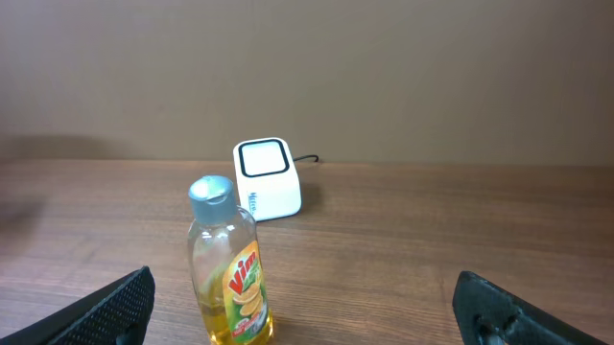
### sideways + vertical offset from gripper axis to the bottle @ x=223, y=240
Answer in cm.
Go 6.0 centimetres to the left and 7.0 centimetres down.

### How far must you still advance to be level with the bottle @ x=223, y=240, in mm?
Roughly 115 millimetres ahead of the tips.

